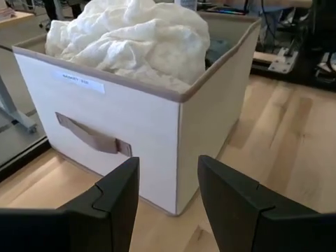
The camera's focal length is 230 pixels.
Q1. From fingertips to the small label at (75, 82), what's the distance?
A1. I'd put it at 223 millimetres.

